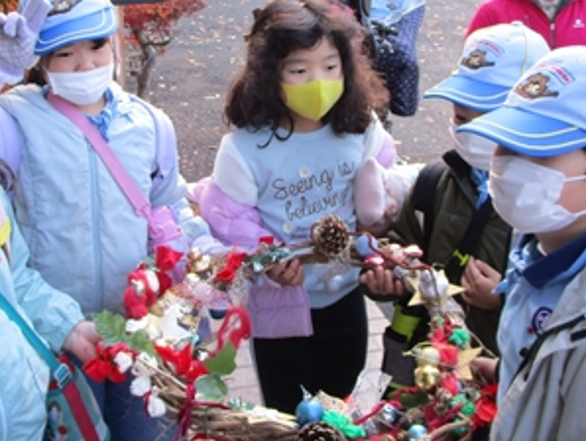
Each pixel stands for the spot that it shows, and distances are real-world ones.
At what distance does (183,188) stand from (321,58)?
0.60m

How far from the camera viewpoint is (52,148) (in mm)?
2438

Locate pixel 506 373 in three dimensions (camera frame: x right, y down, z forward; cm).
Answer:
(48, 34, 206)

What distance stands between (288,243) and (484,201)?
0.62 m

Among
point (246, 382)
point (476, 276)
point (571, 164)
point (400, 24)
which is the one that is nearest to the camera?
point (571, 164)

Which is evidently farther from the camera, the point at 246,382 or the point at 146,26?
the point at 146,26

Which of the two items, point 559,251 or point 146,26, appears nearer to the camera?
point 559,251

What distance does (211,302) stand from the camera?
2538mm

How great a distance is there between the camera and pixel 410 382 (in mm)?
2661

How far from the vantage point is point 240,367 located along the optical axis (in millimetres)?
4298

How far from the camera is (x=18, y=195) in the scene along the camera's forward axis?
97.0 inches

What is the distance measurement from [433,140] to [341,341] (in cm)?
524

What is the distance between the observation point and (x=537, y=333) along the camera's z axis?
6.37 feet

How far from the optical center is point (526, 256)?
2.06 meters

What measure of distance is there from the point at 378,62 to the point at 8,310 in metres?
3.10

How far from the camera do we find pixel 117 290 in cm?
257

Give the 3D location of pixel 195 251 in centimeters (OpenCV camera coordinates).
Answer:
(-29, 9, 260)

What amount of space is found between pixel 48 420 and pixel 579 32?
3.16 m

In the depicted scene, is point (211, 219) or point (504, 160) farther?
point (211, 219)

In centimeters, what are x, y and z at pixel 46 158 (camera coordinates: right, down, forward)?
(-69, -17, 243)

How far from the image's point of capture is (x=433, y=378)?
2.25 meters

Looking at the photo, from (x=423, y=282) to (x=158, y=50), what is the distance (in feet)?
19.5

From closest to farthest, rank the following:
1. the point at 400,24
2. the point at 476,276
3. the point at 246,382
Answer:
the point at 476,276
the point at 246,382
the point at 400,24
